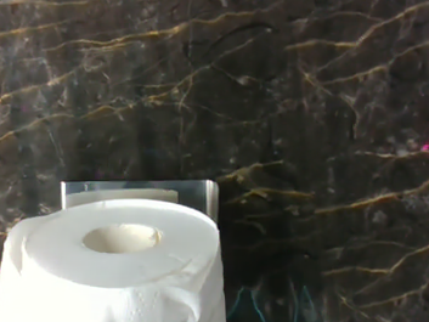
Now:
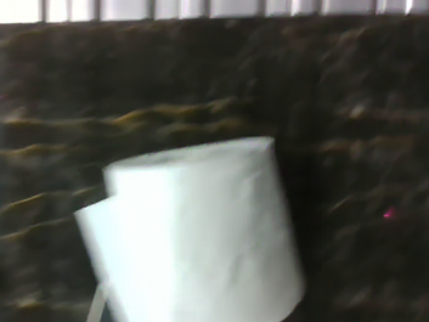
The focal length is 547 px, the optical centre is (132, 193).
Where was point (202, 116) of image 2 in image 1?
out of view
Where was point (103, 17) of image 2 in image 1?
out of view
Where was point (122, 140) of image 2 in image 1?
[91, 15]
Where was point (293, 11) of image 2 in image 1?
out of view
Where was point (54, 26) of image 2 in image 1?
out of view
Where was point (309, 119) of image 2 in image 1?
out of view
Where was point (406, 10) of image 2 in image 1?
out of view
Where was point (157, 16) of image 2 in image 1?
out of view
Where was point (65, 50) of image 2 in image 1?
out of view
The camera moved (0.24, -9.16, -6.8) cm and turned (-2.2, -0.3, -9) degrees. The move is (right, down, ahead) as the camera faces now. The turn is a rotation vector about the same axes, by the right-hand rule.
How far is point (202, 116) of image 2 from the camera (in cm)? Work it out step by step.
In image 1: out of view, so can't triangulate
Depth ~ 41.4 cm
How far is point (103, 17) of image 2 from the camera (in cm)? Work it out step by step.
In image 1: out of view, so can't triangulate
Depth ~ 41.1 cm
